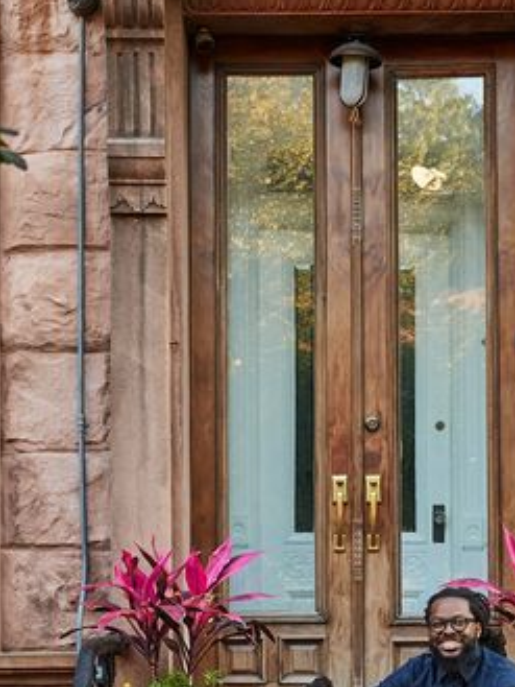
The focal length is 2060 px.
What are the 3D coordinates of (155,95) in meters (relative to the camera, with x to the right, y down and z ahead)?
(-0.42, -1.02, 8.58)

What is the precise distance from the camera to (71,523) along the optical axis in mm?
8846

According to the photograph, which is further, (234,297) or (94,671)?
(234,297)

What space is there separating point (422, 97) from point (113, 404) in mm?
2092

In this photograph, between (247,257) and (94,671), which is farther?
(247,257)

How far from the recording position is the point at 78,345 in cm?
888

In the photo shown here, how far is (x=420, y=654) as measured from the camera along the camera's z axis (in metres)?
8.79

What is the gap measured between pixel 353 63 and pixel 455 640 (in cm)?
278

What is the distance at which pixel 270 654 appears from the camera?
9138 mm

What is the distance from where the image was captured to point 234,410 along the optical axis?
9.35 meters

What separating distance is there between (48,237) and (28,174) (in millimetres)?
289

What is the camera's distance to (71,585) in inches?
347

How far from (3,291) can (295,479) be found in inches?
61.3

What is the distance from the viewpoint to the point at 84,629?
8.72 metres

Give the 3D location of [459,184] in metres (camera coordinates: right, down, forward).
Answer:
(0.92, -0.72, 9.40)

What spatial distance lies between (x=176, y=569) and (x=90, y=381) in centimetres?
91

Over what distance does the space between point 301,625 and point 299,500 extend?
57cm

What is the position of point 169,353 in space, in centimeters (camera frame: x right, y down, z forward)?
(-37, 4, 867)

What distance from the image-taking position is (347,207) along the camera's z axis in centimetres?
932

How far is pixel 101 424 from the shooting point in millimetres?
8865
